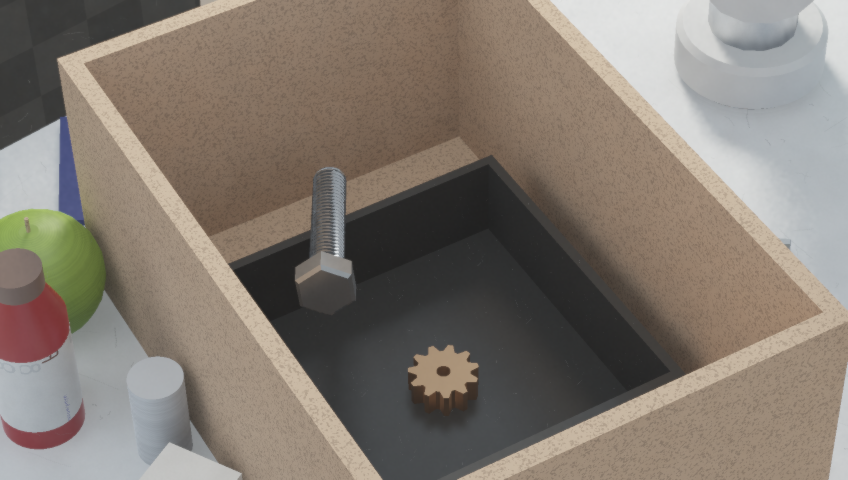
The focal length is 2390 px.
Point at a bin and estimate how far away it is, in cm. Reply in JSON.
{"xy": [471, 298], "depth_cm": 141.2}
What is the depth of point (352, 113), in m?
1.452
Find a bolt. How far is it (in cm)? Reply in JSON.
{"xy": [327, 248], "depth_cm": 132.9}
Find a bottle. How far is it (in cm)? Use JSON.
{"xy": [36, 357], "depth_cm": 129.1}
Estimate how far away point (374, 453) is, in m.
1.330
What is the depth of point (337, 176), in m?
1.390
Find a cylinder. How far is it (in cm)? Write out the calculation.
Pixel: (158, 406)
Edge pixels: (152, 357), (164, 446)
Apparent size = √((164 - 152)² + (446 - 357)²) = 90 px
Actual size ≈ 5.0 cm
Depth = focal length × actual size / apparent size = 2390 × 5.0 / 90 = 132.8 cm
